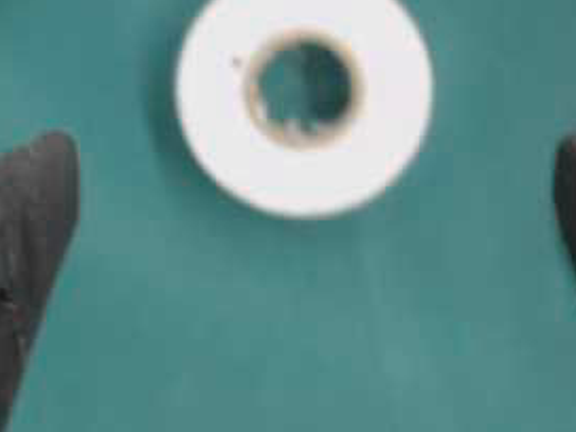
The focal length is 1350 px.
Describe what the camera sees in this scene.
A white roll with a tan inner core and a hole through its middle sits on a plain teal surface. Dark gripper fingers show at the left and right edges of the view. The picture is somewhat blurry.
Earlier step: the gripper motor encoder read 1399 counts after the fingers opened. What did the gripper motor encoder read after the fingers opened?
1399 counts
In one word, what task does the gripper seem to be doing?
Grasping
How far is it from pixel x=191, y=394 over to the white roll located at x=303, y=92?
0.104 m
